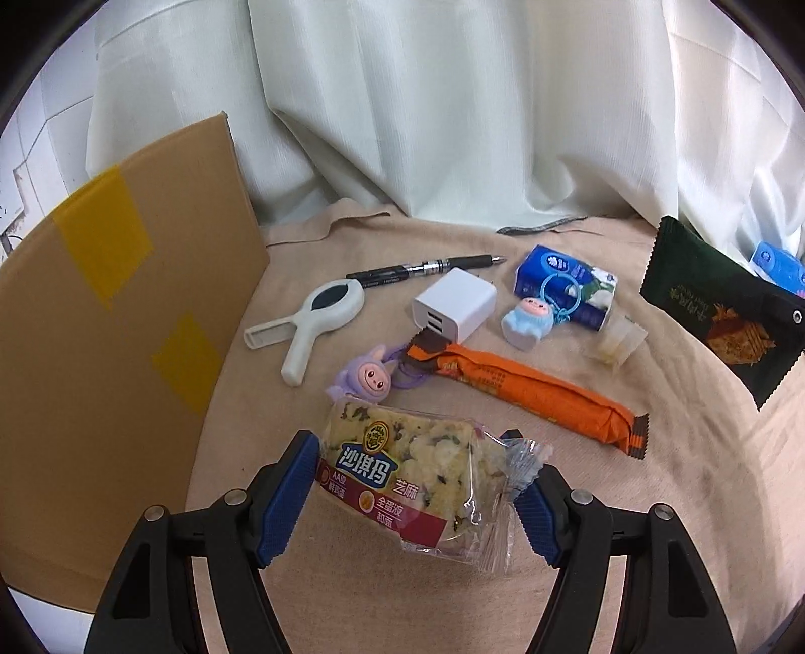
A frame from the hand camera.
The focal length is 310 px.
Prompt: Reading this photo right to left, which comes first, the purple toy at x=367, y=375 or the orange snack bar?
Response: the orange snack bar

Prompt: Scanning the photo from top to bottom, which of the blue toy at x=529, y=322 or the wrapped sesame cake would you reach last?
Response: the wrapped sesame cake

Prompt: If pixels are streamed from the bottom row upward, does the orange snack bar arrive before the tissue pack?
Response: yes

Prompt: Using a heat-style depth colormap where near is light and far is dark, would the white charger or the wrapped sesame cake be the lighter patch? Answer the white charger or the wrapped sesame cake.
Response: the wrapped sesame cake

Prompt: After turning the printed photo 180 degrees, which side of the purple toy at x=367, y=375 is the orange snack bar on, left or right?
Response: left

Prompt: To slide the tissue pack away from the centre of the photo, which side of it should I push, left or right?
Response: left

